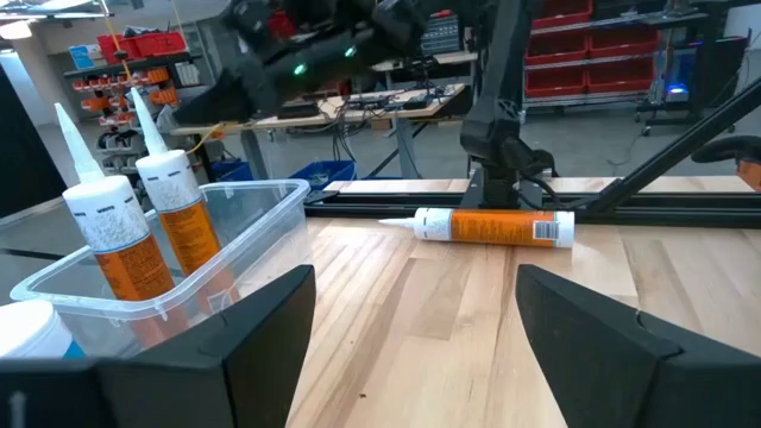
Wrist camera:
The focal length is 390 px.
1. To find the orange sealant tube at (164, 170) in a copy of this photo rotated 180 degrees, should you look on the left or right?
right
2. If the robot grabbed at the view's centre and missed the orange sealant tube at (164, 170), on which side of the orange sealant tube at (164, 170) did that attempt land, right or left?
right
